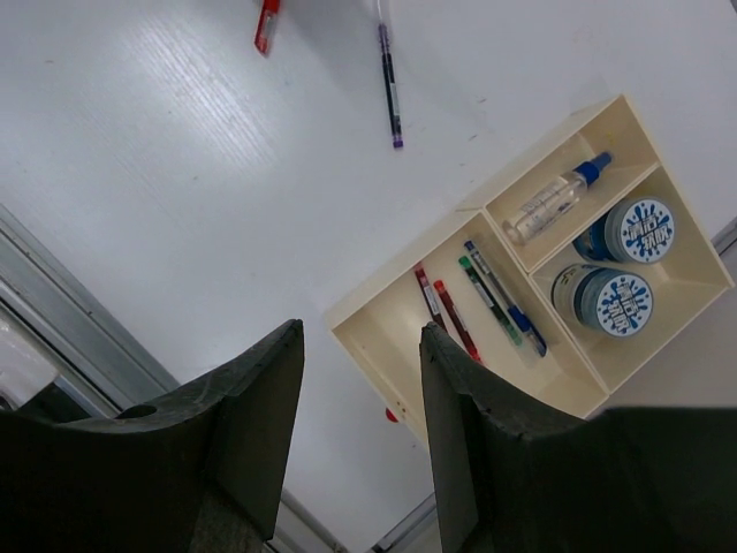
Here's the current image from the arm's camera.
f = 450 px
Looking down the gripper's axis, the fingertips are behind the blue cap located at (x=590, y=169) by 0.285 meters.
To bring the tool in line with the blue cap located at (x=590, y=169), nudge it right.
